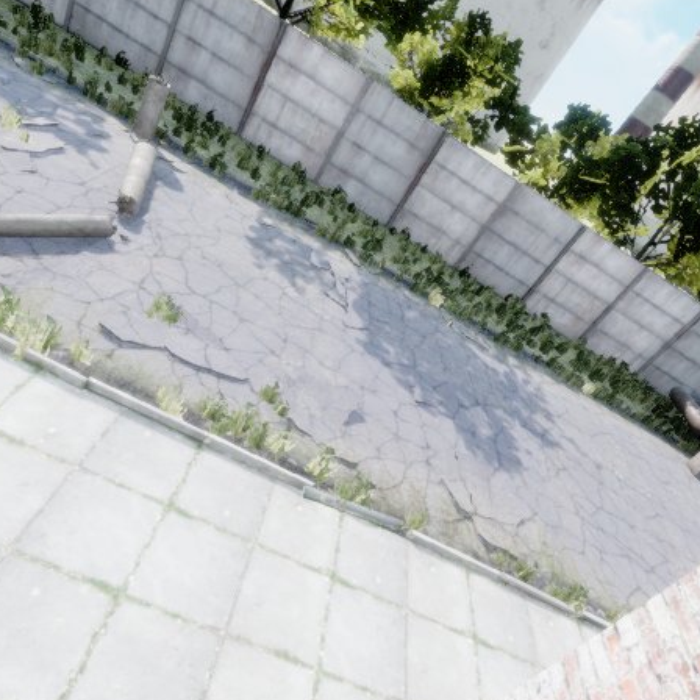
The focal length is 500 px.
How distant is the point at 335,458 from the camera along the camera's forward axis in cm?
735

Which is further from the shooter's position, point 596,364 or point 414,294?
point 596,364

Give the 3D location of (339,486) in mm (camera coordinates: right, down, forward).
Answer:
(-112, 1804, 6716)

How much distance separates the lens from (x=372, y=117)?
1583 cm

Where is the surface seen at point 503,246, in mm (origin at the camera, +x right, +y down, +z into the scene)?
(5531, -3727, 17428)

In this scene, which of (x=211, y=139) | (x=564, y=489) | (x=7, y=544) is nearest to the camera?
(x=7, y=544)

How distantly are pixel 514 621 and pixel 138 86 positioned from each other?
1584 centimetres

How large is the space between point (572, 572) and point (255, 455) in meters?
5.65

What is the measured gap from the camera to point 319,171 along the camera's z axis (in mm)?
16821

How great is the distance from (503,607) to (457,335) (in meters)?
7.70

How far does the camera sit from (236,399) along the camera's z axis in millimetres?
7252

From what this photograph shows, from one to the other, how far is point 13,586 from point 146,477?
5.01 feet

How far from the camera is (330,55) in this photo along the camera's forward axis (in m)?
15.1

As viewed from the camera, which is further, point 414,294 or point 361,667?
point 414,294

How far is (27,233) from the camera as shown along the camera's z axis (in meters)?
7.46

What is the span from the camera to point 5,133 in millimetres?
9447

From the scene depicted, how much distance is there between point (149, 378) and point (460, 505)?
494cm

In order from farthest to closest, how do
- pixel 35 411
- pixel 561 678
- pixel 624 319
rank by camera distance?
pixel 624 319 → pixel 35 411 → pixel 561 678

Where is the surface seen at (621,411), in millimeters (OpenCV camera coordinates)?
(8772, 1970, 15682)

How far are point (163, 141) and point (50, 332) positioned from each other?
841 cm

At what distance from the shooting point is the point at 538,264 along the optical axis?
17.6 m

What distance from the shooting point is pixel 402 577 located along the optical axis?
6335 millimetres

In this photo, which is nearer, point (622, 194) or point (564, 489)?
point (564, 489)
